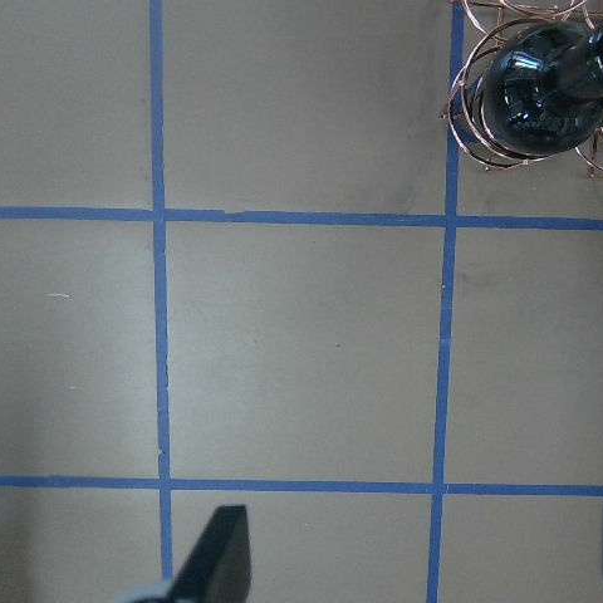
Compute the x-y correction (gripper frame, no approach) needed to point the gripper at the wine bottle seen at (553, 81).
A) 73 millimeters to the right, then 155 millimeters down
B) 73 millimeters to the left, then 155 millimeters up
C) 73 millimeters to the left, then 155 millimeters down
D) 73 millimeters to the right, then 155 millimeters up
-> D
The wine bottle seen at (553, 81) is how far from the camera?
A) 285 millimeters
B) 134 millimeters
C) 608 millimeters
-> A
